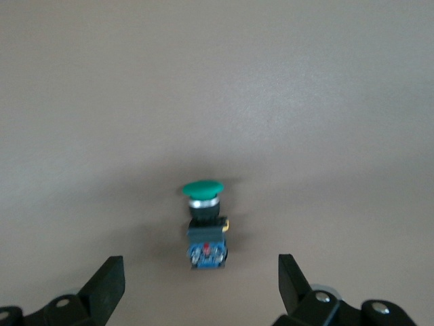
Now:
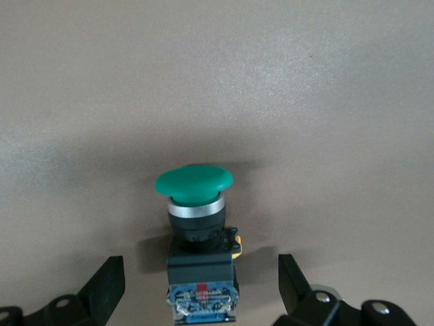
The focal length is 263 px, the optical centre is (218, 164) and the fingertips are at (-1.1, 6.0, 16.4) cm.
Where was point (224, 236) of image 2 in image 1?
[219, 220]
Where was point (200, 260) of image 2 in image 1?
[205, 230]
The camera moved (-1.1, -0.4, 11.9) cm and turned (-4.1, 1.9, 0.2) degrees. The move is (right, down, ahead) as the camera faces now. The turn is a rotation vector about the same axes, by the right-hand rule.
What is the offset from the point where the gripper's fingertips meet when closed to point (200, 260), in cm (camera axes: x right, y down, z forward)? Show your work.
In image 1: (205, 230)
Lens distortion: small
With the camera's turn undone = (205, 230) rotated by (4.1, -1.9, -0.2) degrees = (197, 210)
Disparity in y = 210 − 260 = -50 px
Pixels from centre = 210 − 164 = 46 px
Depth = (focal length × move down − pixels from centre × move ahead) / disparity = (263 × (-0.4) − 46 × 11.9) / (-50) = (-105.2 − 547.4) / (-50) = -652.6 / (-50) = 13.1 cm
Right of the camera = (x − centre x) × depth / focal length = (200 − 218) × 13.1 / 263 = -0.9 cm
Down from the camera = (y − centre y) × depth / focal length = (260 − 164) × 13.1 / 263 = 4.8 cm
From the fingertips = (right, down, depth) − fingertips = (-0.9, 4.8, 13.1) − (-1.1, 6.0, 16.4) = (0.2, -1.2, -3.3) cm
Between the fingers? maybe
